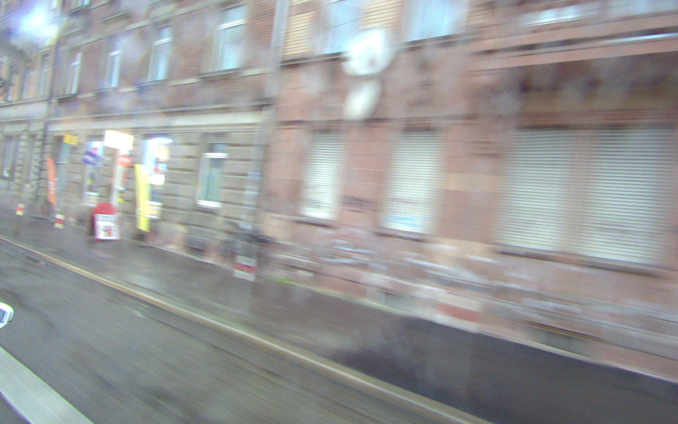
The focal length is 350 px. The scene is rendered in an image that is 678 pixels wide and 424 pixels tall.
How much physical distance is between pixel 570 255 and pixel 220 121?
27.6 ft

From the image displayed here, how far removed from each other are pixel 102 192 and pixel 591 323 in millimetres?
14086

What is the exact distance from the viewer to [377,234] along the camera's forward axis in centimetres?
679

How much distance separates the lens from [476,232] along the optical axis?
231 inches

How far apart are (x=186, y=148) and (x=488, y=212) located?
818cm

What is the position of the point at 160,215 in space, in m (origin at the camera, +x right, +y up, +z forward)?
(-5.32, 0.17, 10.29)

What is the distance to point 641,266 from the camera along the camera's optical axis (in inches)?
193

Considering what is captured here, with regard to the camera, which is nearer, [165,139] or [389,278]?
[389,278]

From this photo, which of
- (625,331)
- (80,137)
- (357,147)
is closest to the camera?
(625,331)

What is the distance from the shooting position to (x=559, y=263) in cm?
529

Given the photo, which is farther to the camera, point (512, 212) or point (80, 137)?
point (80, 137)

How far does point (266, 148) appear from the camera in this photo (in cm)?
841

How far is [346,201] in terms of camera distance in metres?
7.19

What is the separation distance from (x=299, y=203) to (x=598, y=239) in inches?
220

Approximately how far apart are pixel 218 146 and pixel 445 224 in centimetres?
697

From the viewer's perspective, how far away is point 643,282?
4.78 metres

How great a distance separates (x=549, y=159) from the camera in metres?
5.63

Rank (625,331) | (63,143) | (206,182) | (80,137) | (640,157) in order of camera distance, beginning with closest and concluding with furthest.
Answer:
(625,331)
(640,157)
(206,182)
(80,137)
(63,143)

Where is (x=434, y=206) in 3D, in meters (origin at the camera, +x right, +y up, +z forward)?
(1.75, 0.27, 6.51)

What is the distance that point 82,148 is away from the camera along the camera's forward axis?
13.3m

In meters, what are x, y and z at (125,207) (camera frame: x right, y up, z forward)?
(-7.00, 0.44, 11.33)

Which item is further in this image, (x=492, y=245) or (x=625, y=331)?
(x=492, y=245)

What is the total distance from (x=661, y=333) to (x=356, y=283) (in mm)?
4495
